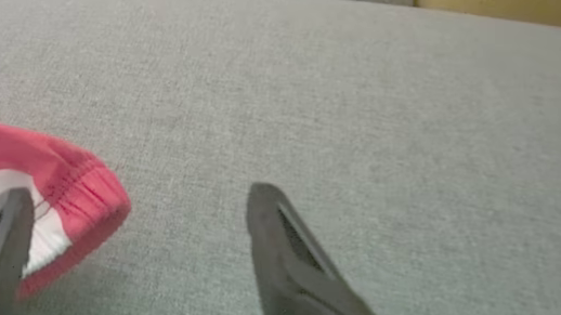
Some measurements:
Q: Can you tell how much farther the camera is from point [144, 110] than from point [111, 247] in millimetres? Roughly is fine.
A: 56
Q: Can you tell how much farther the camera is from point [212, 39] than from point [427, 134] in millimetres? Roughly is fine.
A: 39
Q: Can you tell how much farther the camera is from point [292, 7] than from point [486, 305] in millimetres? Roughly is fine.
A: 154
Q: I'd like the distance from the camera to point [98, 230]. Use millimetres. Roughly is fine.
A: 139
